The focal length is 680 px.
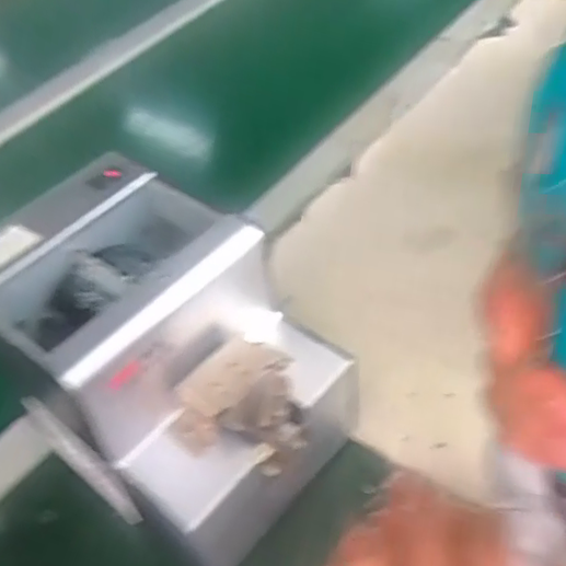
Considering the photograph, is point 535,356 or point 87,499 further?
point 87,499

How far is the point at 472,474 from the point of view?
0.387 metres

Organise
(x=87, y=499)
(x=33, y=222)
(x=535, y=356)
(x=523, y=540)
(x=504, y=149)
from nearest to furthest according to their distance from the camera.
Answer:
(x=535, y=356) → (x=523, y=540) → (x=33, y=222) → (x=87, y=499) → (x=504, y=149)

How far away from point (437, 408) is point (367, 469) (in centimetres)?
6.1

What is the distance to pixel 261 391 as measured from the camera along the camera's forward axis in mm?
333

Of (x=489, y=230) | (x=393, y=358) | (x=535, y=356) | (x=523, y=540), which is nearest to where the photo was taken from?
(x=535, y=356)

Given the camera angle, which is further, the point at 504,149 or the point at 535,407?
the point at 504,149

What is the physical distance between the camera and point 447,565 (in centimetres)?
25.9

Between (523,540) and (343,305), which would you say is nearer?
(523,540)

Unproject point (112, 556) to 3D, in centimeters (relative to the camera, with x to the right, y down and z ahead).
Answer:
(-9.8, 15.8, 39.0)

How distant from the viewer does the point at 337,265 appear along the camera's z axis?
1.671ft

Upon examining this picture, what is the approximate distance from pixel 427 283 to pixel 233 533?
0.233 meters

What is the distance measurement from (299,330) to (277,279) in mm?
135

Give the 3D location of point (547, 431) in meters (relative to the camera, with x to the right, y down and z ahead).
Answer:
(0.089, 0.050, 0.230)

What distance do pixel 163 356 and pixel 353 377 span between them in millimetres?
104

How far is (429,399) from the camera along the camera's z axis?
42.8cm

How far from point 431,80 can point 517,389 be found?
1.613ft

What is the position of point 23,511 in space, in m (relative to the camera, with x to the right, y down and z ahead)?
(-0.152, 0.134, 0.395)

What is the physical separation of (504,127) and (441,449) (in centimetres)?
31.9

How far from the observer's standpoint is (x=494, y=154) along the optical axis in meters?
0.575

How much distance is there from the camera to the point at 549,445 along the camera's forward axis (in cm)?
23.2

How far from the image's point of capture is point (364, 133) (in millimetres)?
618

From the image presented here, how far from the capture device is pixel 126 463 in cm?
32.8
